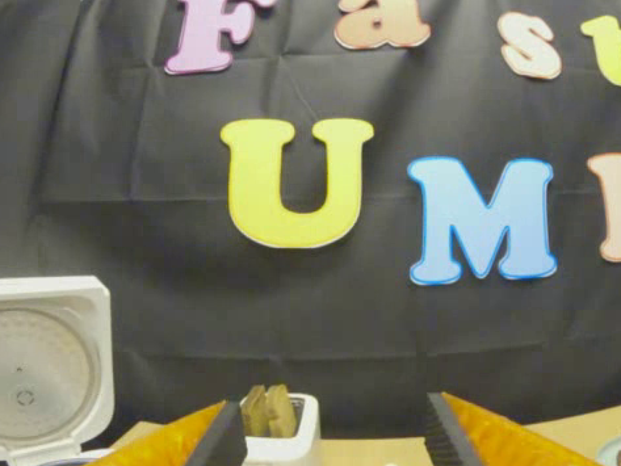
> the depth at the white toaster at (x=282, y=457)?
roughly 50.1 centimetres
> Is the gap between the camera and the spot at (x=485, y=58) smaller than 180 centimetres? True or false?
true
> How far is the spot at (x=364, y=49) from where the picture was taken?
roughly 101.9 centimetres
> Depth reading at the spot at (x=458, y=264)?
roughly 95.0 centimetres
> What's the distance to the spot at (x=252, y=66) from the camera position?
roughly 105.3 centimetres
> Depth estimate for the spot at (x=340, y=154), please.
roughly 98.6 centimetres
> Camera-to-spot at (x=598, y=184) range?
roughly 92.1 centimetres
